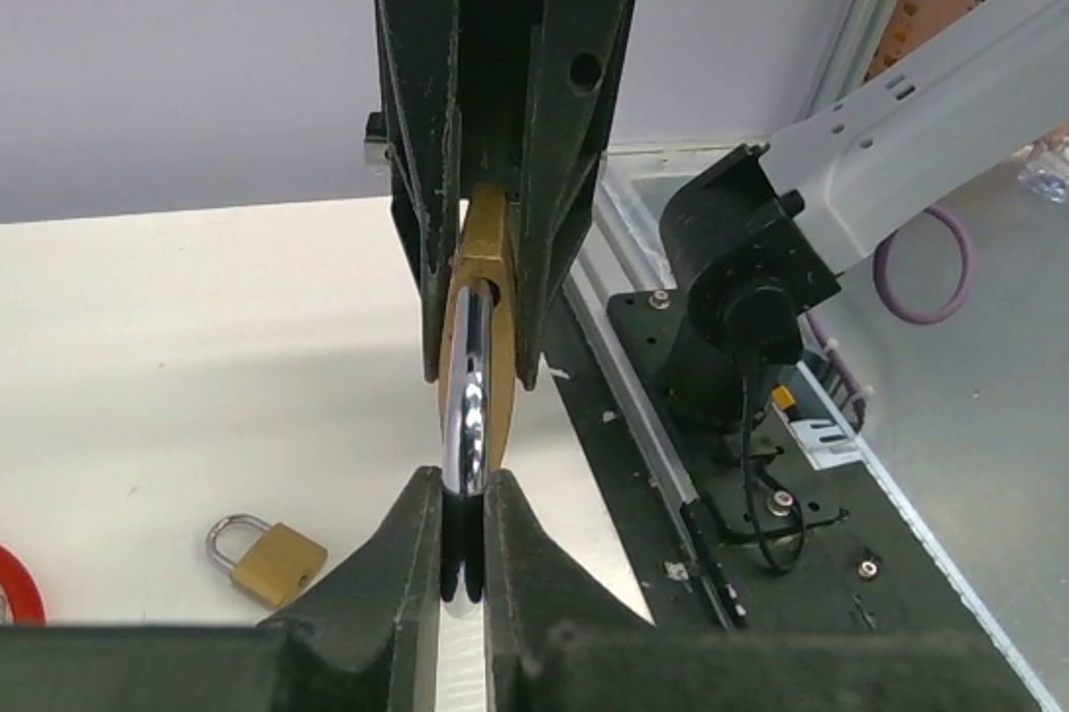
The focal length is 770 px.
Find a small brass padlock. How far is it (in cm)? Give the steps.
Location: (281, 563)
Endpoints: (241, 587), (280, 524)
Size in pixels = √((280 - 241)² + (587 - 524)²) = 74 px
Real size ≈ 3.6 cm
Distance from the camera = focal length × real size / size in pixels = 770 × 3.6 / 74 = 37.5 cm
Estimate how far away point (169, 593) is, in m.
0.366
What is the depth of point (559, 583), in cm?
8.9
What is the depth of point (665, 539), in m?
0.428
